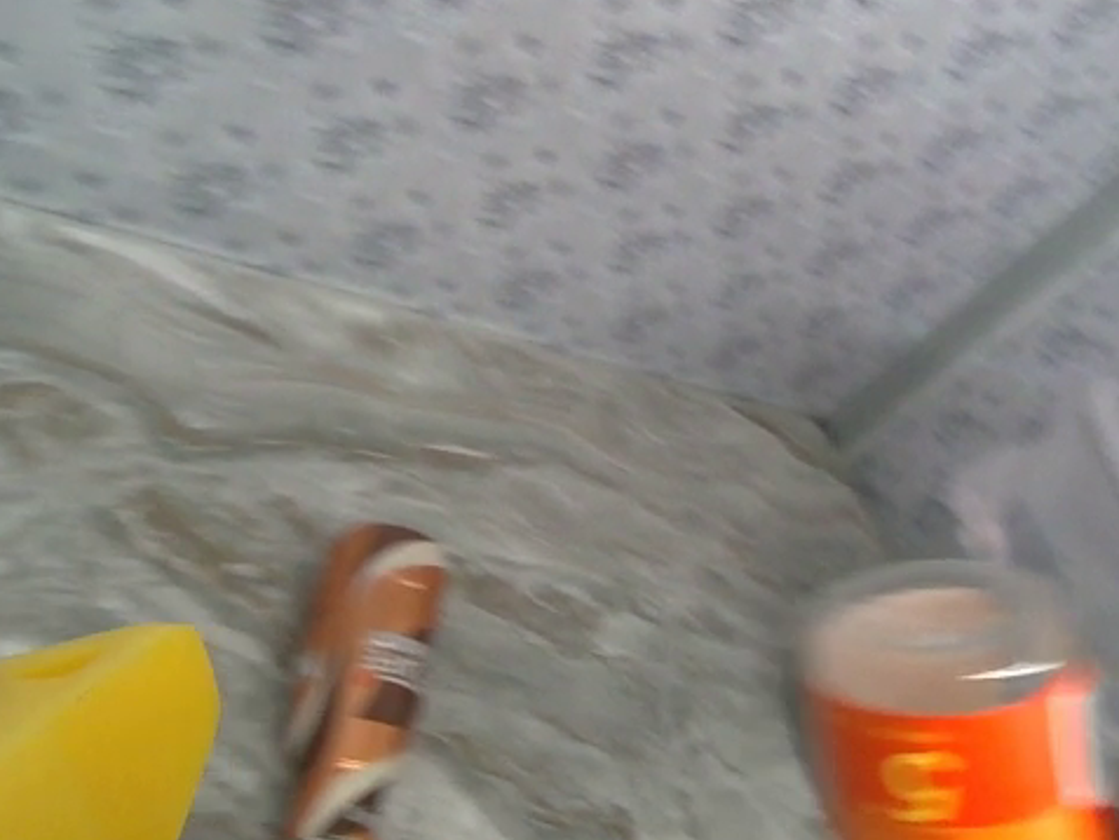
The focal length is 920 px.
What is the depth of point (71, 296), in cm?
47.9
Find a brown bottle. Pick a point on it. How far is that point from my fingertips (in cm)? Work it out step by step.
Where the fingertips would meet: pixel (669, 678), depth ~ 9.3 cm
Brown bottle: pixel (364, 672), depth ~ 38.9 cm
Ahead = object depth - fingertip depth = 38.9 - 9.3 = 29.6 cm
Right of the fingertips ~ -12.5 cm
Down from the fingertips ~ 10.9 cm
Total distance = sqrt(ahead**2 + right**2 + down**2) = sqrt(29.6**2 + (-12.5)**2 + 10.9**2) = 33.9 cm
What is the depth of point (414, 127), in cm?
55.8
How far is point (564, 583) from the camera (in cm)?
57.1
